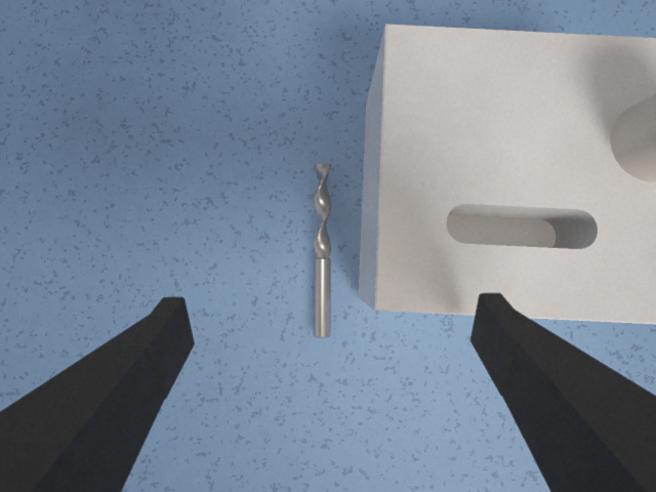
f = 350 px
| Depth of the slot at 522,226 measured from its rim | 1.9 cm |
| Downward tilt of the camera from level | 85 deg |
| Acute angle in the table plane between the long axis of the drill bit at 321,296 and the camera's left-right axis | 90 deg |
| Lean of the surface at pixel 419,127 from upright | 90 deg |
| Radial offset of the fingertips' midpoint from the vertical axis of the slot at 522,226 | 6.2 cm |
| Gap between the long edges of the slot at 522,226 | 1.2 cm |
